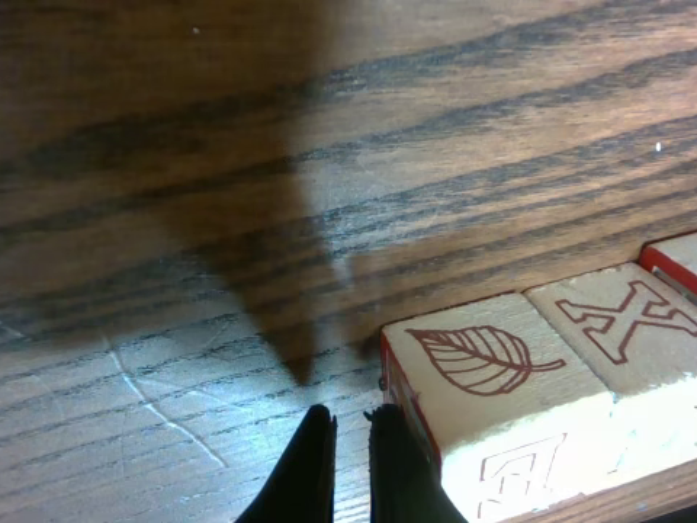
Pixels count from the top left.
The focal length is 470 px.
- Checking: how far is the spot at (447, 410) from my camera right now? I need it in millimeters. Answer in a sentence.
- The z-distance from the camera to the spot at (447, 410) is 77 millimetres.
- What's nearer the camera in this picture, the spot at (359, 308) or the spot at (447, 70)? Answer in a sentence.
- In the comparison between the spot at (359, 308) and the spot at (447, 70), the closer to the camera is the spot at (447, 70).
- How far away from the viewer does the spot at (79, 358) sit? I need it in millimeters. Answer in a sentence.
- The camera is separated from the spot at (79, 358) by 80 millimetres.
